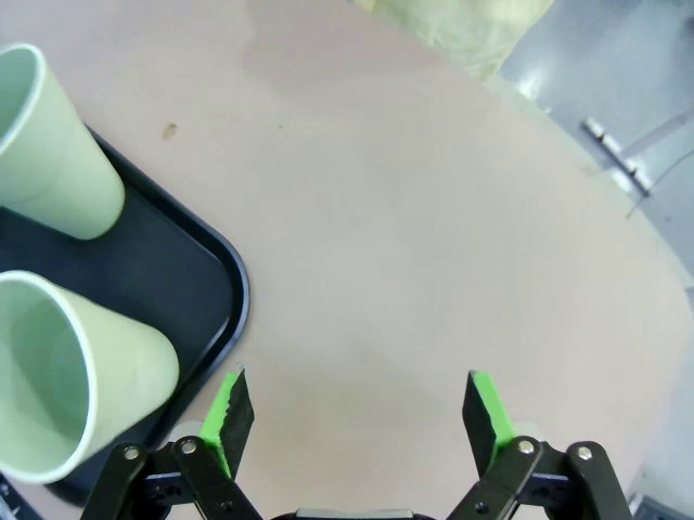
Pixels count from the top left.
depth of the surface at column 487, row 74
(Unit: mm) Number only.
551
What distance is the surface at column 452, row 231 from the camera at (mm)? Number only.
323
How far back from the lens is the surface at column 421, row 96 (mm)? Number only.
343
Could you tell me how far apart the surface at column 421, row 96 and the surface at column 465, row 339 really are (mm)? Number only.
226
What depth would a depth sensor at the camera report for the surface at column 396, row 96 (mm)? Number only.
339
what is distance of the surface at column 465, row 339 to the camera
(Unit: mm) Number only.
309
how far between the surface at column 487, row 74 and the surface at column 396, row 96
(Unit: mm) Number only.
321
